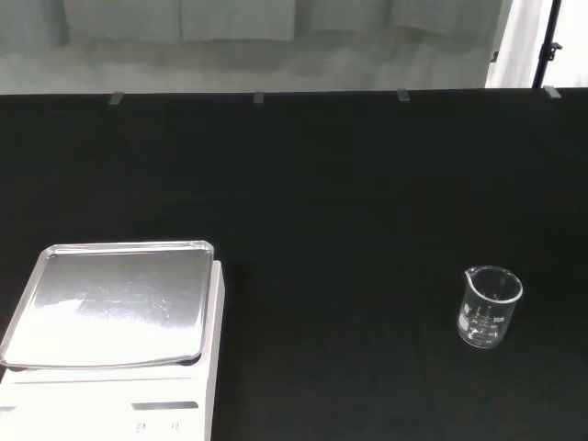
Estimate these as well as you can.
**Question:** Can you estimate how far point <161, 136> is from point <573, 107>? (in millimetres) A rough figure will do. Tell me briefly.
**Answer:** Around 741 mm, point to point.

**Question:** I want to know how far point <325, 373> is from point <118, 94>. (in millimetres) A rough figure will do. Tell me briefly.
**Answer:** My estimate is 738 mm.

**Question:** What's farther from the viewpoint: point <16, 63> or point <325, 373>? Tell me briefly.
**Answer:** Point <16, 63> is farther.

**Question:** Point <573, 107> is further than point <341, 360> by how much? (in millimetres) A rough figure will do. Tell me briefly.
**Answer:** Depth difference is 430 mm.

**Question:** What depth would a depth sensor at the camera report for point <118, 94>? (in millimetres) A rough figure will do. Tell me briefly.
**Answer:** 1083 mm, roughly.

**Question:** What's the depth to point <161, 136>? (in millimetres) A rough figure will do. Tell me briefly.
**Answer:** About 958 mm.

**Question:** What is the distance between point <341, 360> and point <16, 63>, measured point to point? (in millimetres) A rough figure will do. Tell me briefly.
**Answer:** roughly 892 mm

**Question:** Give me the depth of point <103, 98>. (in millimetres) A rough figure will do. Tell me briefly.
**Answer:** 1063 mm, roughly.

